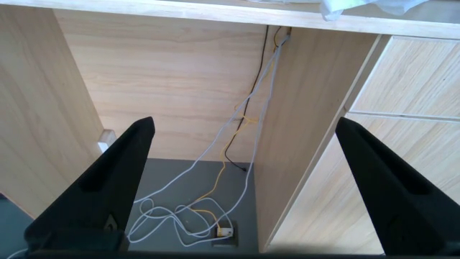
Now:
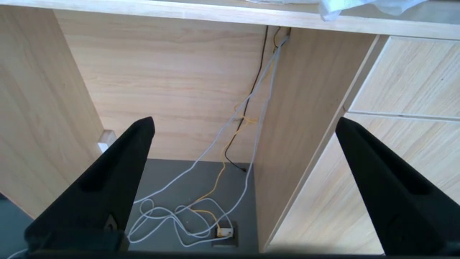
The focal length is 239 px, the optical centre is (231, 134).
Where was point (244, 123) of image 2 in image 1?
[244, 122]
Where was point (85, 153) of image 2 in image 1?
[85, 153]
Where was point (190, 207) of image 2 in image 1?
[190, 207]
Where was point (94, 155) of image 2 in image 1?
[94, 155]
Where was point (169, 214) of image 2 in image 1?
[169, 213]
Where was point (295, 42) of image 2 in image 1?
[295, 41]
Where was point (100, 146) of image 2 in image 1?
[100, 146]
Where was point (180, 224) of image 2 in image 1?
[180, 223]
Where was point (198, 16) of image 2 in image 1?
[197, 15]
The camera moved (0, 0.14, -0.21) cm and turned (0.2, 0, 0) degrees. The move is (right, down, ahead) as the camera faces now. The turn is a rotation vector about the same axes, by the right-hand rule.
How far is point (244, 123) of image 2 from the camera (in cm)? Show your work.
In image 1: (244, 122)
Lens distortion: small
Without the rotation = (244, 122) rotated by (-0.2, 0, 0) degrees = (244, 123)
Shift in x = 244 - 244 = 0 px, too small to triangulate
Depth: about 107.7 cm
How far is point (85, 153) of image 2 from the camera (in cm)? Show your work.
In image 1: (85, 153)
Lens distortion: small
Without the rotation = (85, 153) rotated by (-0.2, 0, 0) degrees = (85, 154)
Shift in y = 154 - 153 = 1 px, too small to triangulate
Depth: about 96.9 cm
